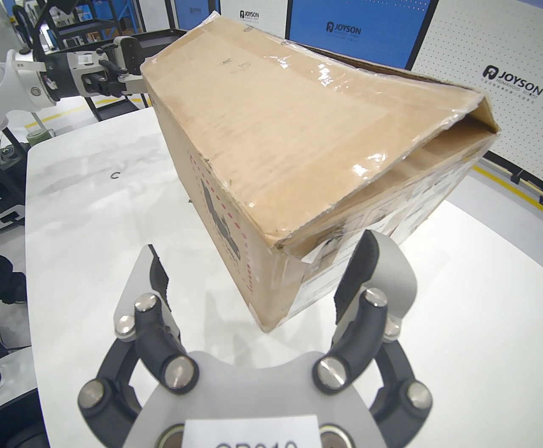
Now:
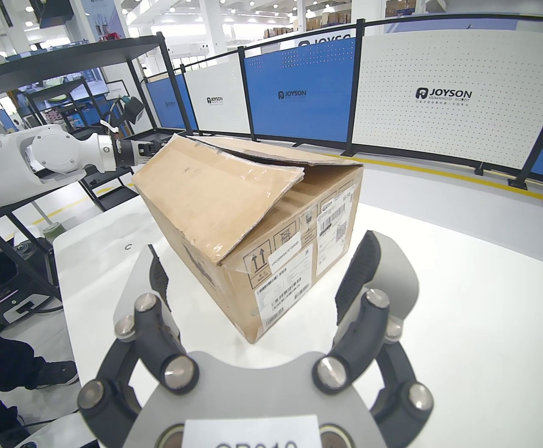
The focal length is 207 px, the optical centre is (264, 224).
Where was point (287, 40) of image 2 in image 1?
out of view
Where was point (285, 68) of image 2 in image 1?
out of view
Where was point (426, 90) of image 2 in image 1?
[496, 70]
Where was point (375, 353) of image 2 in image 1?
on the gripper
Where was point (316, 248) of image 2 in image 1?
[389, 237]
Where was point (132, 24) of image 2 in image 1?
out of view
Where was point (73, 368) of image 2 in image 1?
hidden
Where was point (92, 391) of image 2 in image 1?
on the gripper
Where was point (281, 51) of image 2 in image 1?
out of view
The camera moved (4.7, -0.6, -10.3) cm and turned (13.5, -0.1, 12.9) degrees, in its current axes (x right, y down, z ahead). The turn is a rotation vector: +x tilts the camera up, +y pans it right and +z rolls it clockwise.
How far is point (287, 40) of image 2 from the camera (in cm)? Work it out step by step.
Match in image 1: out of view, so can't triangulate
Estimated depth ≈ 216.7 cm
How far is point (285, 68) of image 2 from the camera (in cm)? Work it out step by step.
Match in image 1: out of view, so can't triangulate
Estimated depth ≈ 229.1 cm
